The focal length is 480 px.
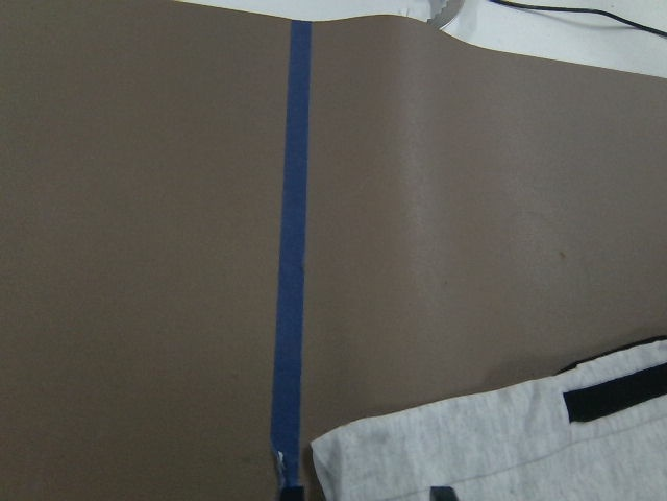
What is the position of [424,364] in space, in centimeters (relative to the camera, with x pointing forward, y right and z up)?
(18.8, 3.5, -4.3)

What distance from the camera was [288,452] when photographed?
167 millimetres

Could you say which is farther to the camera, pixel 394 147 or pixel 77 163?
pixel 394 147

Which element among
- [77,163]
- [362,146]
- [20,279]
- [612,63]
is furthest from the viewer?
[612,63]

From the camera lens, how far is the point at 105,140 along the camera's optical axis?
199 mm

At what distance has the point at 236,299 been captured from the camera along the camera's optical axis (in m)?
0.184

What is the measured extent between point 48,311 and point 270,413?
0.086m

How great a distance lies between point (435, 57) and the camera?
9.78 inches

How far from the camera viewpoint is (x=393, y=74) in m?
0.240

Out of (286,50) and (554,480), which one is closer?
(554,480)

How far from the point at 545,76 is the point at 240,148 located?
0.170 metres

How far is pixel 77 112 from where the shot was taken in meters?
0.202

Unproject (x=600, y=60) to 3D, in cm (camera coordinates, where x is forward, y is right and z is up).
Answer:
(43.6, 24.1, 17.4)

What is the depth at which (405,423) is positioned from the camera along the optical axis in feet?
0.569

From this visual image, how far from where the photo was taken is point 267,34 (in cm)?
23.6

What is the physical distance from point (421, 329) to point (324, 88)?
12.1 centimetres

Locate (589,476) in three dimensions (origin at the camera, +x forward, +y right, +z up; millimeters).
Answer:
(183, 97, -84)

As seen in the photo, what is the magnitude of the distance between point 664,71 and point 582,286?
35.5 cm

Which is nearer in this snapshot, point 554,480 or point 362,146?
point 554,480

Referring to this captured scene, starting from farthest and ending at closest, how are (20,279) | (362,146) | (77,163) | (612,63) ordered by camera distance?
(612,63)
(362,146)
(77,163)
(20,279)

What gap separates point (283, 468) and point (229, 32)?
194 millimetres

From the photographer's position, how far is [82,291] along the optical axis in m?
0.175

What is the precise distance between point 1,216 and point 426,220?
0.167 meters
